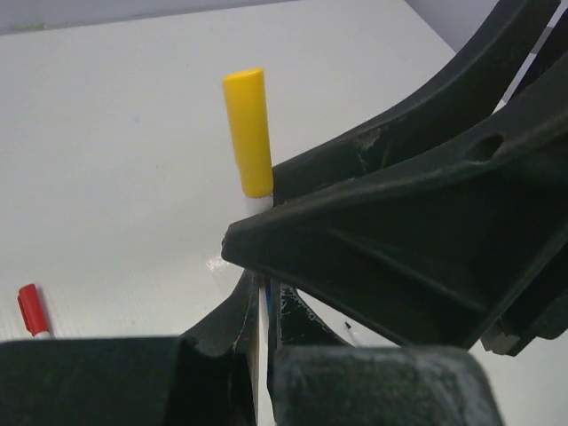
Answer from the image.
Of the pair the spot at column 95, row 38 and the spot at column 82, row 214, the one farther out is the spot at column 95, row 38.
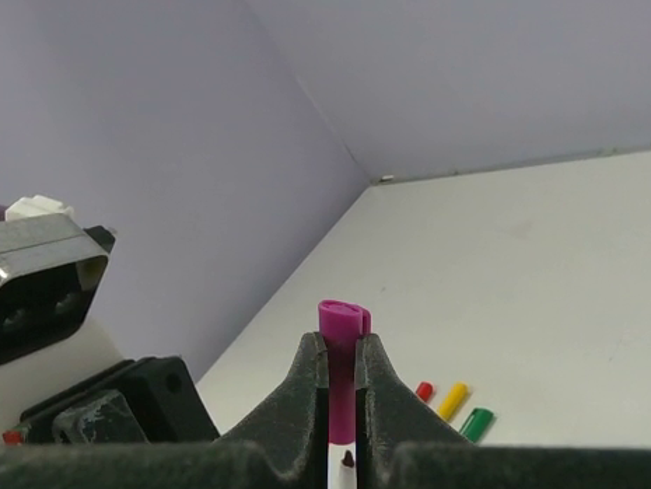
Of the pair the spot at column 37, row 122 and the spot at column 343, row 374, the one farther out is the spot at column 37, row 122.
